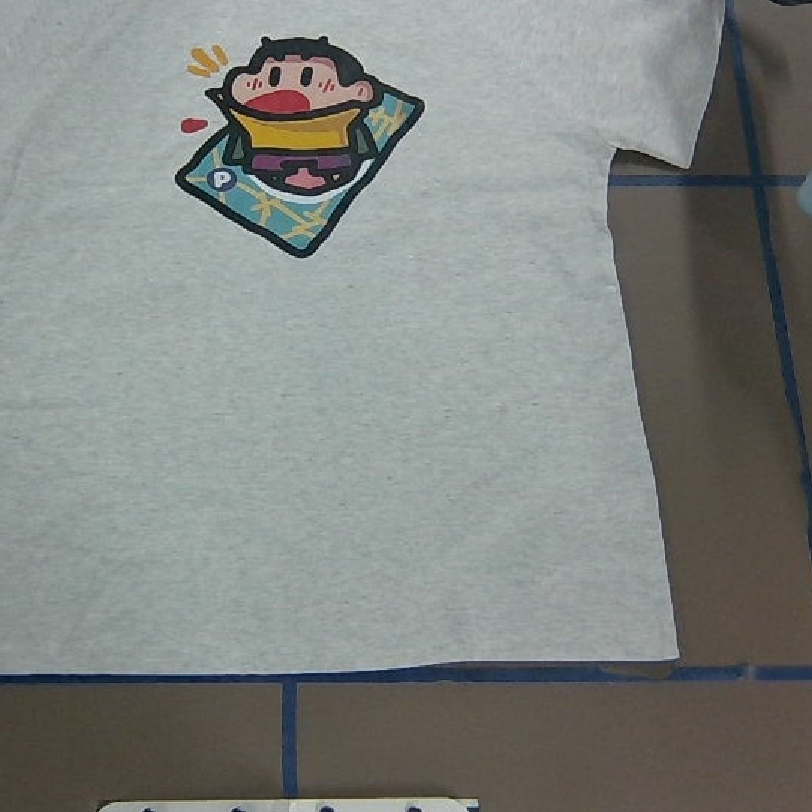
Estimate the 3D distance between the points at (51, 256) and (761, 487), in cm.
59.4
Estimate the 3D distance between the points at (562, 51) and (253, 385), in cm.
41.4
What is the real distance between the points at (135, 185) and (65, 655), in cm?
38.0
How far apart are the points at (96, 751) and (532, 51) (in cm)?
67.3
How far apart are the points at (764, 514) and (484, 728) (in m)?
0.269
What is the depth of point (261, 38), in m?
0.941
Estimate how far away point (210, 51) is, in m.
0.936
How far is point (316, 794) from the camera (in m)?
0.718
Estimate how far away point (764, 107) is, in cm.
93.0
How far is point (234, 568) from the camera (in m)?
0.781
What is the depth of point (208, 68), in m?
0.932
